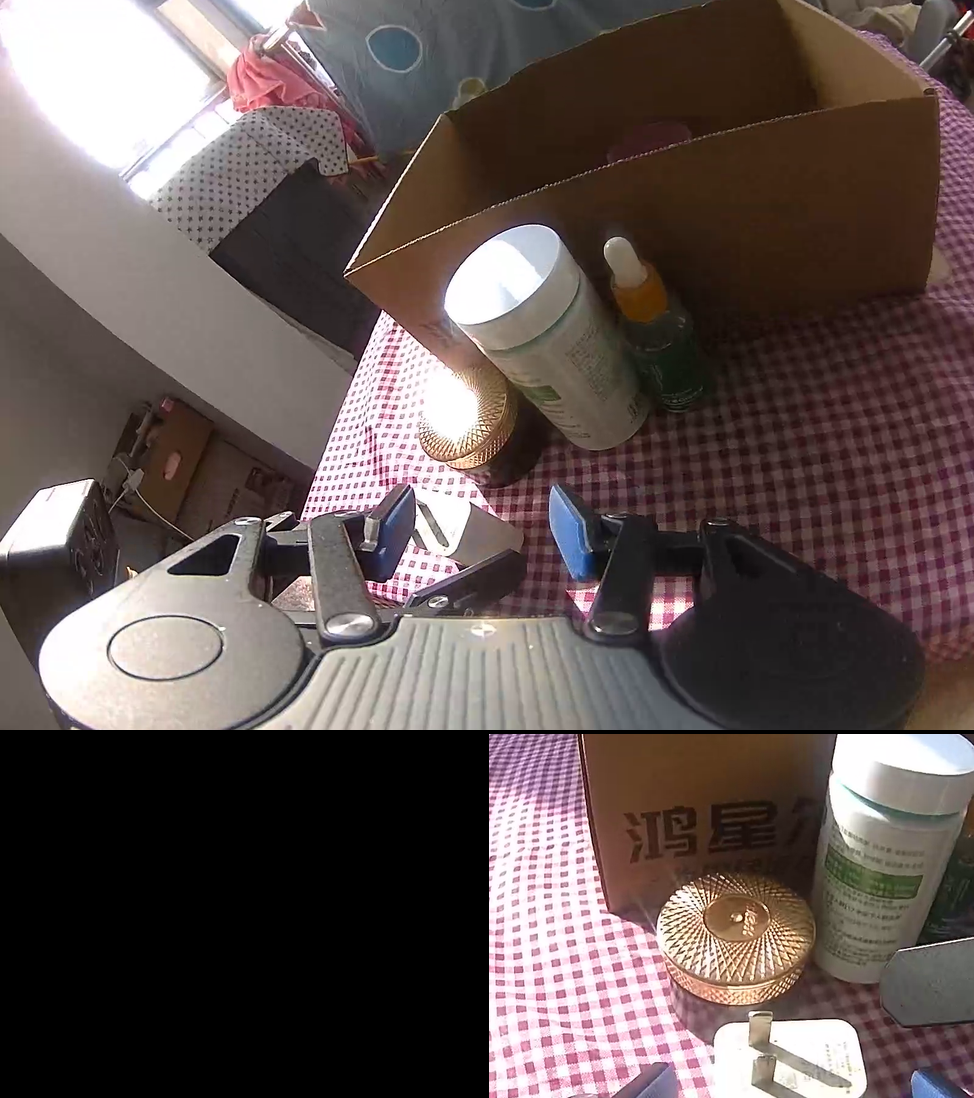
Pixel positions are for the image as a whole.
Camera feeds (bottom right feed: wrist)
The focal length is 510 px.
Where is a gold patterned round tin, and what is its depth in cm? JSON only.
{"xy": [736, 935], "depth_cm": 17.0}
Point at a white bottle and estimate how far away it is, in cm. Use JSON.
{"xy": [888, 847], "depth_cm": 16.0}
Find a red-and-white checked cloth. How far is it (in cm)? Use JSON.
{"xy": [522, 915], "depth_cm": 21.8}
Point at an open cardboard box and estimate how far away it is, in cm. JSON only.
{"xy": [725, 779], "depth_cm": 19.0}
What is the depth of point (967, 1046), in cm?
19.9
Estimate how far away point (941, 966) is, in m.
0.114
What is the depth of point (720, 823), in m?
0.205
